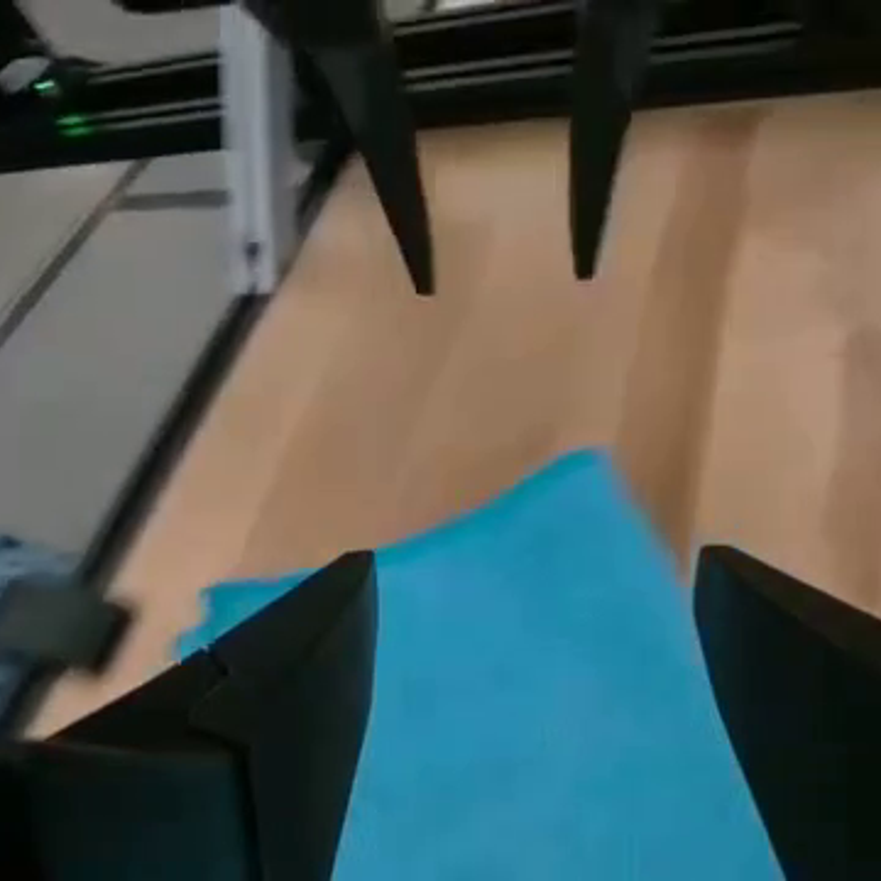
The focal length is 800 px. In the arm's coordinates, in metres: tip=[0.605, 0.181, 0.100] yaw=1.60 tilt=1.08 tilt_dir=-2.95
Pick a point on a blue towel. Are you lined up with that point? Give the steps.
Blue towel: pixel (549, 767)
Where the gripper would land if it went straight down: (634, 786)
Gap right in the image ~ -0.020 m
Gap up in the image ~ 0.006 m
Image right, in the arm's axes = (cos(yaw), sin(yaw)) = (cos(1.60), sin(1.60)) = (-0.029, 1.000)
Image up, in the arm's axes = (-sin(yaw), cos(yaw)) = (-1.000, -0.029)
Move = gap right * image right + gap up * image up = -0.020 * (-0.029, 1.000) + 0.006 * (-1.000, -0.029) = (-0.005, -0.020) m
Target = tip + move = (0.605, 0.181) + (-0.005, -0.020) = (0.600, 0.161) m
Length of the move = sqrt((-0.005)**2 + (-0.020)**2) = 0.021 m
Lined up (within 0.02 m)? 0.021 >= 0.02, so no
